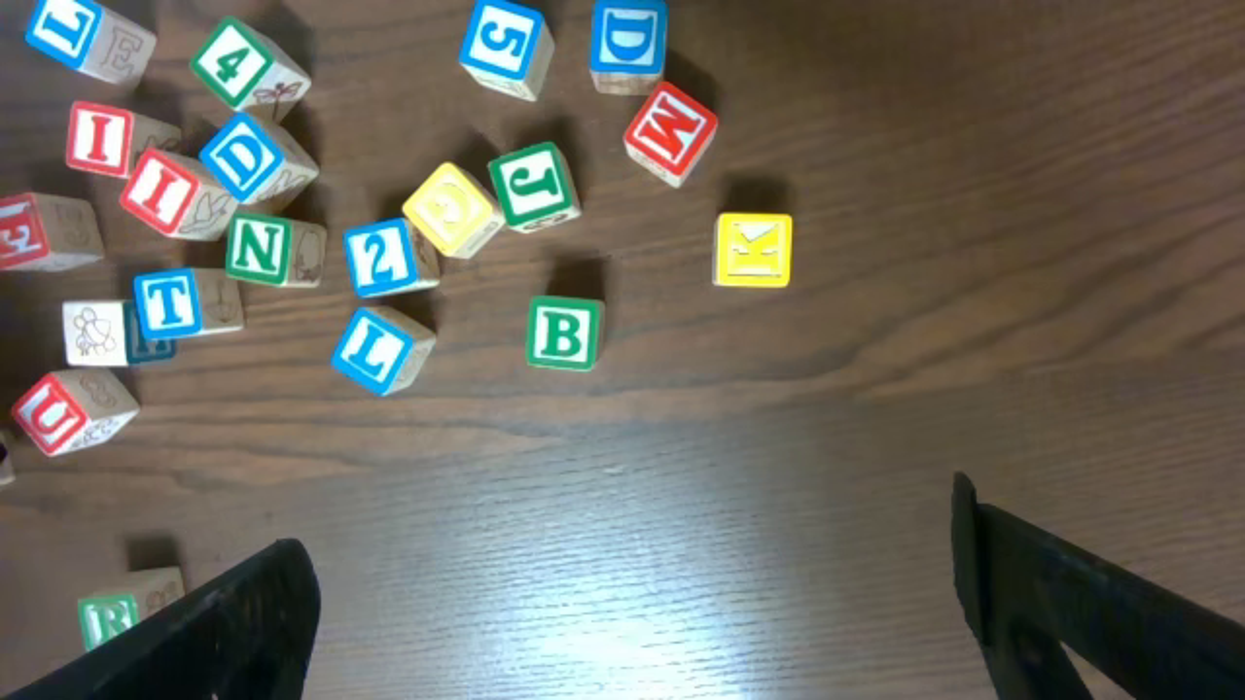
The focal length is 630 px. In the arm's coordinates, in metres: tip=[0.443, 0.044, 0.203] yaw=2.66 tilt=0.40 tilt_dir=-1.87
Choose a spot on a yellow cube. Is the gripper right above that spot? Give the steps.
Yellow cube: pixel (753, 234)
Spot straight below the gripper: (652, 404)
Error right in the picture ~ 0.042 m
Error up in the picture ~ 0.076 m
Picture right, in the arm's axes = (cos(yaw), sin(yaw)) = (cos(2.66), sin(2.66)) = (-0.886, 0.463)
Picture up, in the arm's axes = (-sin(yaw), cos(yaw)) = (-0.463, -0.886)
Move = error right * picture right + error up * picture up = 0.042 * (-0.886, 0.463) + 0.076 * (-0.463, -0.886) = (-0.072, -0.048) m
Target = tip + move = (0.443, 0.044) + (-0.072, -0.048) = (0.371, -0.004) m
Distance to move = sqrt((-0.072)**2 + (-0.048)**2) = 0.087 m
Lined up (within 0.02 m)? 0.087 >= 0.02, so no
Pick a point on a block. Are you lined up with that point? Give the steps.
Block: pixel (668, 139)
Spot straight below the gripper: (652, 404)
Error right in the picture ~ 0.006 m
Error up in the picture ~ 0.116 m
Picture right, in the arm's axes = (cos(yaw), sin(yaw)) = (cos(2.66), sin(2.66)) = (-0.886, 0.463)
Picture up, in the arm's axes = (-sin(yaw), cos(yaw)) = (-0.463, -0.886)
Move = error right * picture right + error up * picture up = 0.006 * (-0.886, 0.463) + 0.116 * (-0.463, -0.886) = (-0.059, -0.100) m
Target = tip + move = (0.443, 0.044) + (-0.059, -0.100) = (0.384, -0.056) m
Distance to move = sqrt((-0.059)**2 + (-0.100)**2) = 0.116 m
Lined up (within 0.02 m)? 0.116 >= 0.02, so no
